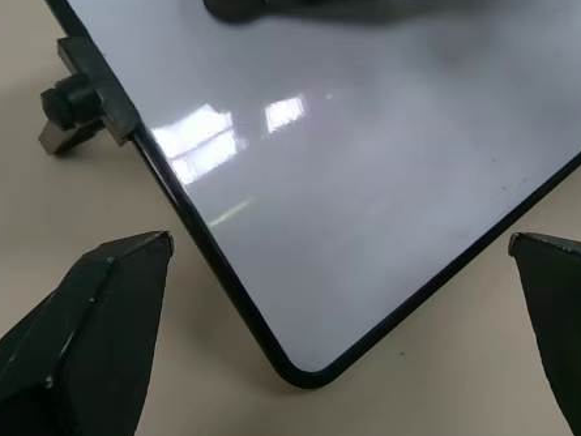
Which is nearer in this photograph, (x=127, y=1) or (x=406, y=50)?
(x=127, y=1)

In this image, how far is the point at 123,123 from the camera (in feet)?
0.478

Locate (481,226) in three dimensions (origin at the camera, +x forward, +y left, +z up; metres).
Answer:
(0.193, -0.072, -0.003)

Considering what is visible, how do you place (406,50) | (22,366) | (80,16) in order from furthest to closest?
(406,50)
(80,16)
(22,366)

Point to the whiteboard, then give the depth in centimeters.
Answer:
[406, 179], 18.4 centimeters

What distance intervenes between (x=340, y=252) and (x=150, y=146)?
0.223 feet

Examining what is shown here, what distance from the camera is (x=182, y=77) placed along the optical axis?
15.8cm

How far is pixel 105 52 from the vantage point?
150mm

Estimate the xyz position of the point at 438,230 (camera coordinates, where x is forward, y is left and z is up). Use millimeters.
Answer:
(185, -53, -4)

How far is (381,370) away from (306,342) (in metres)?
0.028

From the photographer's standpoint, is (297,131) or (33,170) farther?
(33,170)

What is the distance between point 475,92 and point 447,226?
0.189ft

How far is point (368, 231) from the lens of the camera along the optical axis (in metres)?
0.174

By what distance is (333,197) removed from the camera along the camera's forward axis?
0.561 ft

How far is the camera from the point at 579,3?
0.231 m

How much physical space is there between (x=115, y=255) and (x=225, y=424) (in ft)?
0.302

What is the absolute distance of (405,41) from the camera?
0.190 meters

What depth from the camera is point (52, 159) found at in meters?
0.228
